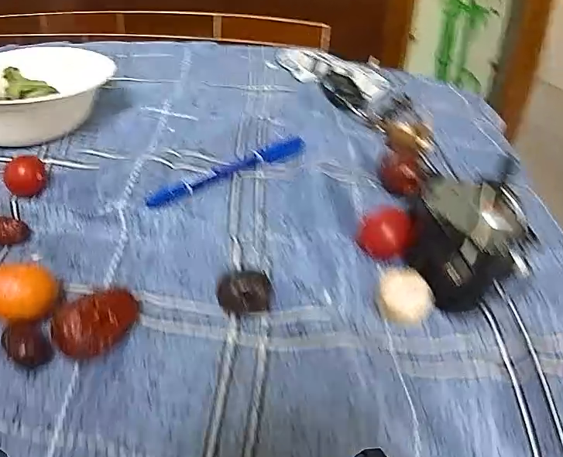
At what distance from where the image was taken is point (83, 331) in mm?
190

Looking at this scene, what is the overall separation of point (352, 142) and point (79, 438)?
302 mm

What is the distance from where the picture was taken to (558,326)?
237mm

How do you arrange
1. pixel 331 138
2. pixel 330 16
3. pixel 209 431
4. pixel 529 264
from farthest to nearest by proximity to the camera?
pixel 330 16, pixel 331 138, pixel 529 264, pixel 209 431

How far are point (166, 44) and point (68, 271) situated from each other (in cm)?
38.7

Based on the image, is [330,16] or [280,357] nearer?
[280,357]

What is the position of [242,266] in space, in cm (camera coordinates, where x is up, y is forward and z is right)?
(-2.0, 25.5, -2.1)

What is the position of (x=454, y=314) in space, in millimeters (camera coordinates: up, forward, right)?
(-42, 245, 96)

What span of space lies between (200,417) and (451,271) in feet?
0.417

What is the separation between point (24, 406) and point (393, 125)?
13.46 inches

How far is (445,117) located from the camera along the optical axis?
455 millimetres

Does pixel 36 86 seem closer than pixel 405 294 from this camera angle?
No

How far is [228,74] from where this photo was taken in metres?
0.473

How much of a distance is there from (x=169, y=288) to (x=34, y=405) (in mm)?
92

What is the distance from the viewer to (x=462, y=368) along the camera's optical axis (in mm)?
219

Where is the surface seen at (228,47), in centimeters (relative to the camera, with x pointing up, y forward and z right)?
(21.6, 53.5, -5.4)

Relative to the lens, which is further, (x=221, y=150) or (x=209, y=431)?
(x=221, y=150)

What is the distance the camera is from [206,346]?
21.4 centimetres

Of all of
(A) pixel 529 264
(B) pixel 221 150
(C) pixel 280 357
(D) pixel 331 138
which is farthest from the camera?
(D) pixel 331 138

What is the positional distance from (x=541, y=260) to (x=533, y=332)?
0.067 meters

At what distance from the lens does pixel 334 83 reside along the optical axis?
46.9 centimetres

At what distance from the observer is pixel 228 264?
25.5 cm

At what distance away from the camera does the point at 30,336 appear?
0.616 ft
